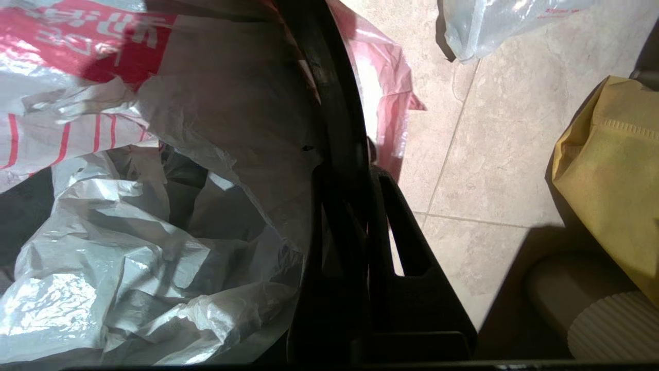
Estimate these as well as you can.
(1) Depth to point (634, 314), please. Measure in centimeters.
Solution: 40.6 centimeters
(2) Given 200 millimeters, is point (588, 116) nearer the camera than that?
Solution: no
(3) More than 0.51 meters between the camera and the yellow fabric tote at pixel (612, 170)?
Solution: no
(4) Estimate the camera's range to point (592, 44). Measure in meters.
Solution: 0.398 meters
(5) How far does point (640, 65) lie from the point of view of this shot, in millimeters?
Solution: 419 millimeters
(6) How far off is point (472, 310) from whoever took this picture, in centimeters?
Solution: 54.9 centimeters
